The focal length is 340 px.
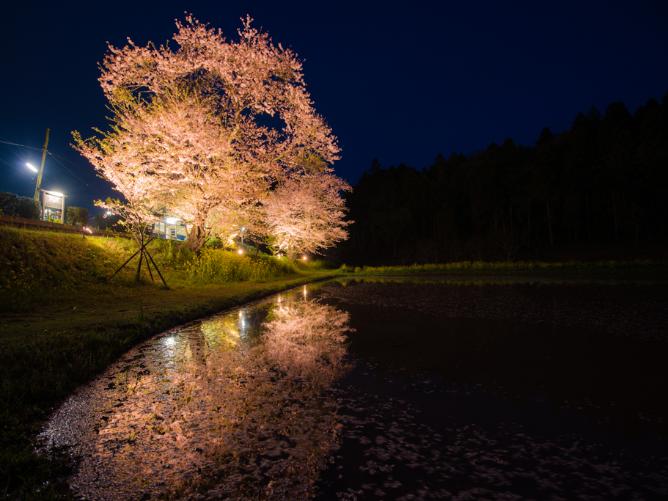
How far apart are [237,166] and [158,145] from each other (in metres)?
3.84

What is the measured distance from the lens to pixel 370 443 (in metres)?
2.52

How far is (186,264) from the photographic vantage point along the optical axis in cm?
1538

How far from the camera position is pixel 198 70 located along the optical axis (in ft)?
57.4

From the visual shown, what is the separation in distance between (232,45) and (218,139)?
195 inches

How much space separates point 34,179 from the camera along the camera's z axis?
1134 inches

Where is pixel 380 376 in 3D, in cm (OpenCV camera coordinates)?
(54, 149, 401)

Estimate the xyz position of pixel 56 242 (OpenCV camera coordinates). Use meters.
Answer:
(-10.25, -0.30, 12.01)

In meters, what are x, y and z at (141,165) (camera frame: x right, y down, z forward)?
(-9.10, -4.03, 15.60)

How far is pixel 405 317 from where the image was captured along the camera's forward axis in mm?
7923

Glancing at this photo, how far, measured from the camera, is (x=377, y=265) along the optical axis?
48279 millimetres

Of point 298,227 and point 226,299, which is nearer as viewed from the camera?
point 226,299

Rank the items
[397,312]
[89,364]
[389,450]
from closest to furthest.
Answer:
[389,450] < [89,364] < [397,312]

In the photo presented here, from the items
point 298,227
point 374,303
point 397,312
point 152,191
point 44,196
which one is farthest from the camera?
point 298,227

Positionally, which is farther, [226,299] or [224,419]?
[226,299]

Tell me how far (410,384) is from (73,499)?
9.85 feet

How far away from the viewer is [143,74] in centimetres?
1628

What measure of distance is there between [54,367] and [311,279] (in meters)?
16.3

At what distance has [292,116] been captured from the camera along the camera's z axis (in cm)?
1938

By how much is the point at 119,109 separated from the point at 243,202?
7400mm

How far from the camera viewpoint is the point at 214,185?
16.6 m

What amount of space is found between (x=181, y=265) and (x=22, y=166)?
20.4 meters

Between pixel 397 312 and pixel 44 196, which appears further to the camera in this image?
pixel 44 196
